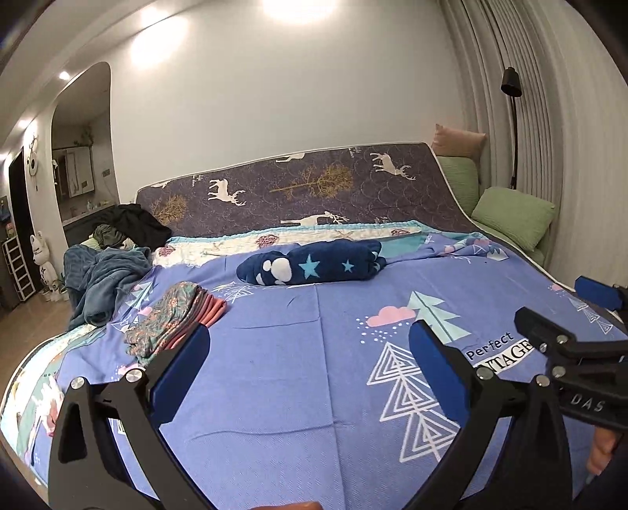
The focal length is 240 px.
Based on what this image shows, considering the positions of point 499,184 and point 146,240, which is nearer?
point 146,240

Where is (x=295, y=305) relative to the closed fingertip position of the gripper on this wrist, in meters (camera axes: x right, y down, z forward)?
(-0.032, 0.066, 0.347)

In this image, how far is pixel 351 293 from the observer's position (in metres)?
0.491

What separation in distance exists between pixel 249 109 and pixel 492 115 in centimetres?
161.1

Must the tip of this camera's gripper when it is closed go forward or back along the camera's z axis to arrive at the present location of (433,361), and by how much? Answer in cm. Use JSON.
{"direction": "back", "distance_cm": 4.7}

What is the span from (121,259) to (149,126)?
3.833ft

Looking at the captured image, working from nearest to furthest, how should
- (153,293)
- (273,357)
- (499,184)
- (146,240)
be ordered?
(273,357), (153,293), (146,240), (499,184)

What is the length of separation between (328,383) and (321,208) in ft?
3.249

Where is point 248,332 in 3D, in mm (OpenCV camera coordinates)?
(-114, 139, 413)

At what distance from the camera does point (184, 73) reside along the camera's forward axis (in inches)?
46.32

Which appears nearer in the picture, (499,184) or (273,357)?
(273,357)

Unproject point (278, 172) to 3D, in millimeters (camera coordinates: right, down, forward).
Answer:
(-187, -473, 1321)

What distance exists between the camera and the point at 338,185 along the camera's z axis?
4.179ft

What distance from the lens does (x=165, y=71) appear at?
45.19 inches

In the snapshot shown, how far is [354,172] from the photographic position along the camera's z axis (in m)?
1.297

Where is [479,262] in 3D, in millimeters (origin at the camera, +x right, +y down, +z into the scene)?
(465, 20, 554)

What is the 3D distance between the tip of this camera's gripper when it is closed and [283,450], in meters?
0.190

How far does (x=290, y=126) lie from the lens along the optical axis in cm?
135.5

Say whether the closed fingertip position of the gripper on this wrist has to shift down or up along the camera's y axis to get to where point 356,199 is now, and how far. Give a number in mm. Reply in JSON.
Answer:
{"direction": "up", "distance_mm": 321}

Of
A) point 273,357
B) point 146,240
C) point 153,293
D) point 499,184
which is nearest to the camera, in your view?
point 273,357

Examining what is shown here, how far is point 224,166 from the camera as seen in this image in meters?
1.403

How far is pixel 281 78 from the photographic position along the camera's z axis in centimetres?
124.8

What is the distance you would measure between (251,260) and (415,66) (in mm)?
1701

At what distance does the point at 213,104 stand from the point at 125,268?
1181 millimetres

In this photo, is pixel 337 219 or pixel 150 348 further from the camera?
pixel 337 219

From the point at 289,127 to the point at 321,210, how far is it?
627 mm

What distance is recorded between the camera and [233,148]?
4.527ft
